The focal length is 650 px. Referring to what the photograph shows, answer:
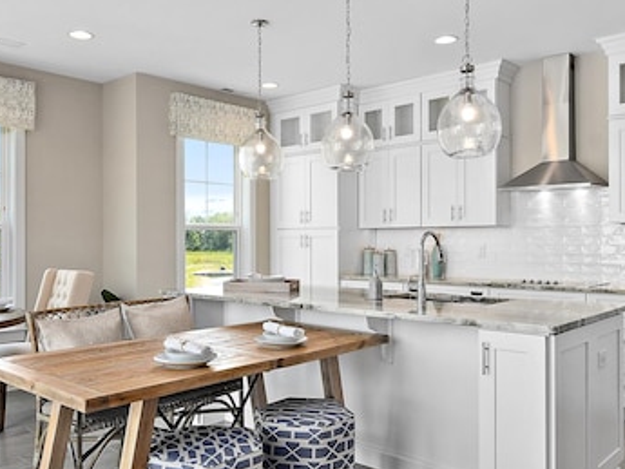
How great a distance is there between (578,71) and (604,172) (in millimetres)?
825

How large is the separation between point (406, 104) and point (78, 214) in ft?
10.2

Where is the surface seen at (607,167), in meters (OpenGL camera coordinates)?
(2.23, 0.50, -5.10)

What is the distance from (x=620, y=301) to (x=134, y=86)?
164 inches

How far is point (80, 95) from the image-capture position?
575cm

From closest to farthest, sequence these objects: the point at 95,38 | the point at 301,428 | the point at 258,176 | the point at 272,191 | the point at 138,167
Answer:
the point at 301,428, the point at 258,176, the point at 95,38, the point at 138,167, the point at 272,191

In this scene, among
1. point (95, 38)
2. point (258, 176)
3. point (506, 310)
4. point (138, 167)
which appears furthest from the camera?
point (138, 167)

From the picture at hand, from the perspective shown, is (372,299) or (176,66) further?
(176,66)

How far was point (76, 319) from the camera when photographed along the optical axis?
3.22m

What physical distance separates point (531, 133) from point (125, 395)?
446 centimetres

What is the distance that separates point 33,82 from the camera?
538cm

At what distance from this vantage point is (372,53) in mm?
5130

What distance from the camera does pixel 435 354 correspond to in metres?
3.17

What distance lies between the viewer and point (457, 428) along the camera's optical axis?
10.2ft

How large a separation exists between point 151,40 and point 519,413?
361 centimetres

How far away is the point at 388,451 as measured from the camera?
3.37 meters

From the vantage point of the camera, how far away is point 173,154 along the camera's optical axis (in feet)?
19.2

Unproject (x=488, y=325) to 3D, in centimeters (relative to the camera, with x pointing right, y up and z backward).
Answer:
(73, -38, -272)

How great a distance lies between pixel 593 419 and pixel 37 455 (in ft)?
8.38

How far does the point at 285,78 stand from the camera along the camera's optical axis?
5886mm

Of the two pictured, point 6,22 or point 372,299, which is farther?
point 6,22

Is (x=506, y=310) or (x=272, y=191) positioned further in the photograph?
(x=272, y=191)

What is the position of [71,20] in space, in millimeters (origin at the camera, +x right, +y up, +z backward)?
(-1603, 1411, -4311)
